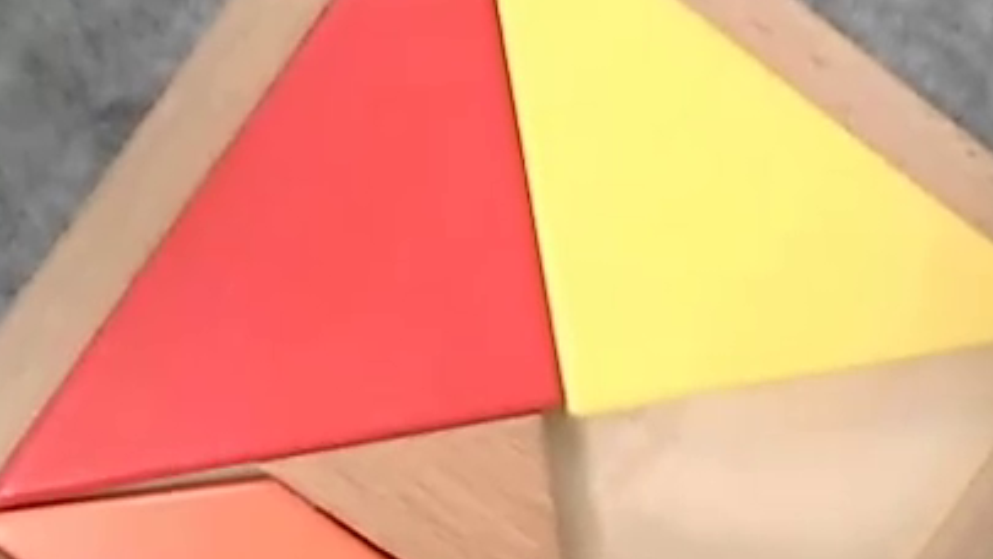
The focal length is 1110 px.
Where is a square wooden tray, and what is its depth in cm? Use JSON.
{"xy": [844, 520], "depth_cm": 15.6}
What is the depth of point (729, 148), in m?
0.145
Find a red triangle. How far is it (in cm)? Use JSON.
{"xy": [344, 288], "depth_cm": 14.1}
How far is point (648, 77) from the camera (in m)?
0.143
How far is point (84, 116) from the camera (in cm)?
14.5
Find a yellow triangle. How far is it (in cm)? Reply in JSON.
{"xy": [731, 243], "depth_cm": 14.6}
